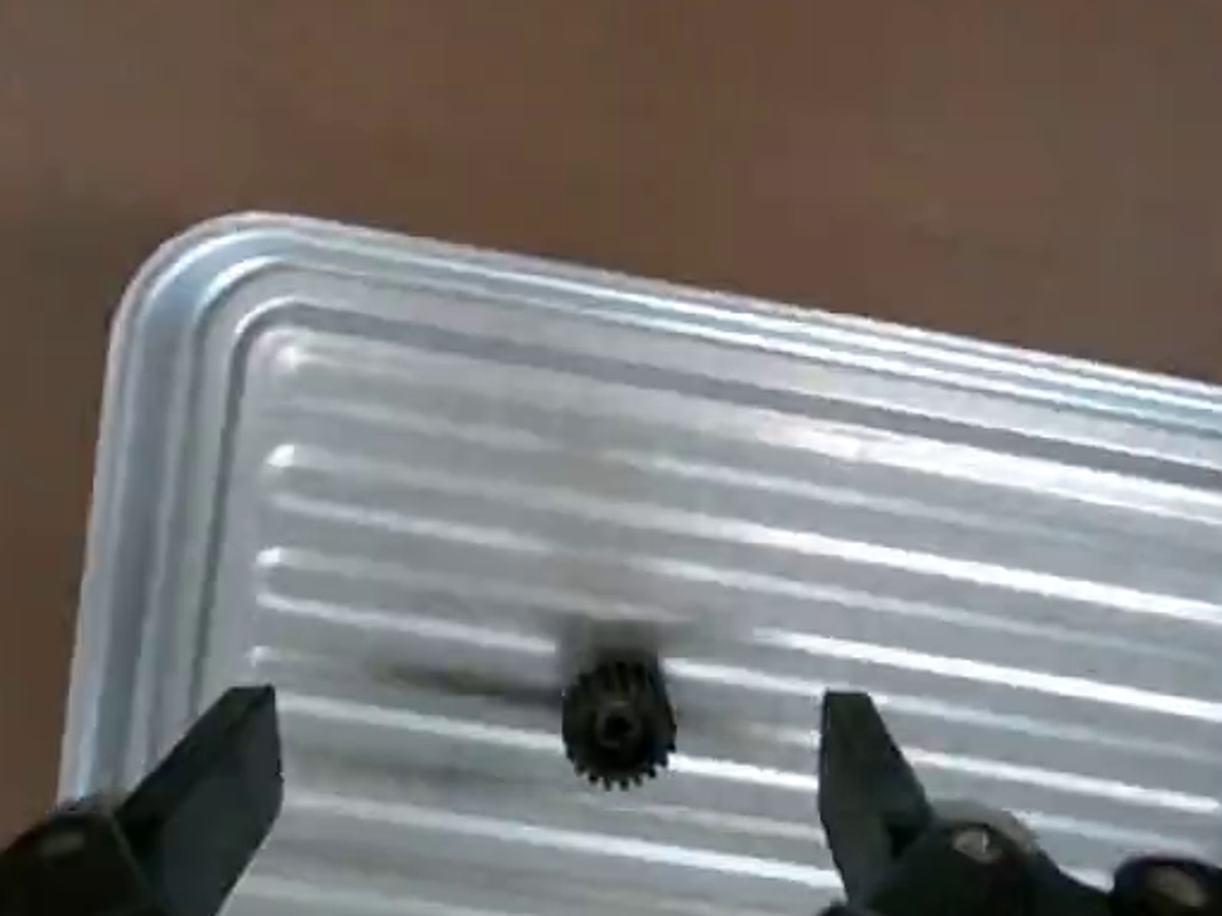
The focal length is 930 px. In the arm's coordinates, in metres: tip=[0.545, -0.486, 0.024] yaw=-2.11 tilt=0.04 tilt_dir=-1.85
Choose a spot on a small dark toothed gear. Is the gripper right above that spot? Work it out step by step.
Small dark toothed gear: pixel (618, 718)
Going straight down, the gripper lands at: (559, 645)
Offset right in the picture ≈ 0.012 m
Offset up in the picture ≈ -0.012 m
Picture right, in the arm's axes = (cos(yaw), sin(yaw)) = (cos(-2.11), sin(-2.11)) = (-0.513, -0.858)
Picture up, in the arm's axes = (-sin(yaw), cos(yaw)) = (0.858, -0.513)
Move = offset right × picture right + offset up × picture up = 0.012 × (-0.513, -0.858) + (-0.012) × (0.858, -0.513) = (-0.016, -0.004) m
New position = tip + move = (0.545, -0.486) + (-0.016, -0.004) = (0.529, -0.490) m
Length of the move = √((-0.016)² + (-0.004)²) = 0.016 m
Lined up (within 0.02 m)? 0.016 < 0.02, so yes
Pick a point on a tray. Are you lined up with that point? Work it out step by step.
Tray: pixel (400, 467)
Going straight down, the gripper lands at: (559, 645)
Offset right in the picture ≈ -0.030 m
Offset up in the picture ≈ 0.036 m
Picture right, in the arm's axes = (cos(yaw), sin(yaw)) = (cos(-2.11), sin(-2.11)) = (-0.513, -0.858)
Picture up, in the arm's axes = (-sin(yaw), cos(yaw)) = (0.858, -0.513)
Move = offset right × picture right + offset up × picture up = -0.030 × (-0.513, -0.858) + 0.036 × (0.858, -0.513) = (0.046, 0.007) m
New position = tip + move = (0.545, -0.486) + (0.046, 0.007) = (0.591, -0.479) m
Length of the move = √(0.046² + 0.007²) = 0.047 m
Lined up (within 0.02 m)? 0.047 ≥ 0.02, so no
